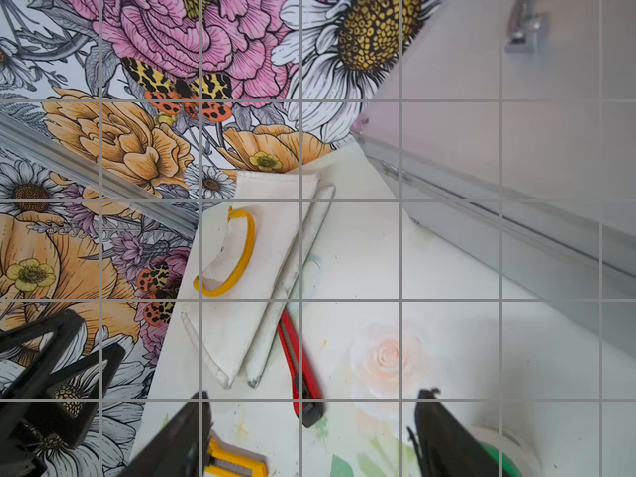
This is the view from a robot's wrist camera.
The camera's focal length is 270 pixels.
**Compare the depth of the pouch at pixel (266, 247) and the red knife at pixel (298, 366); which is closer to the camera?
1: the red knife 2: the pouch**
1

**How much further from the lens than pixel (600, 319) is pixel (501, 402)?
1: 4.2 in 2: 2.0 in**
2

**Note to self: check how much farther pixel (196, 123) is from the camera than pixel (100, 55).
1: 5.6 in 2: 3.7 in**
2

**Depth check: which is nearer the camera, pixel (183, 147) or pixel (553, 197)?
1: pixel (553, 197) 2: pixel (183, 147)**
1

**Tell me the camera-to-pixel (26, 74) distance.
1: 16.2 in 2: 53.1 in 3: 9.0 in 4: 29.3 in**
1

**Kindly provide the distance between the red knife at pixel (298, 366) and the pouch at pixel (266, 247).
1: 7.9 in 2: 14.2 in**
1

